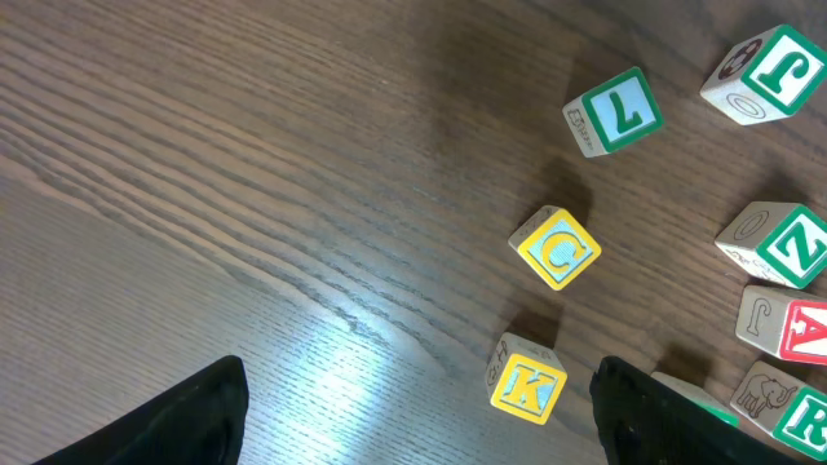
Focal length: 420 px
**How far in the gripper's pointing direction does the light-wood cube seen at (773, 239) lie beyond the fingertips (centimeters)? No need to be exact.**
10

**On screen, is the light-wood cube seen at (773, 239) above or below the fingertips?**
above

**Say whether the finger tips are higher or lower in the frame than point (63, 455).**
higher

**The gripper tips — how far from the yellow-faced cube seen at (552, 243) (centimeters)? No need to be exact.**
12

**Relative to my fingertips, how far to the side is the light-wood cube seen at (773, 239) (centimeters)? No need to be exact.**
right 17

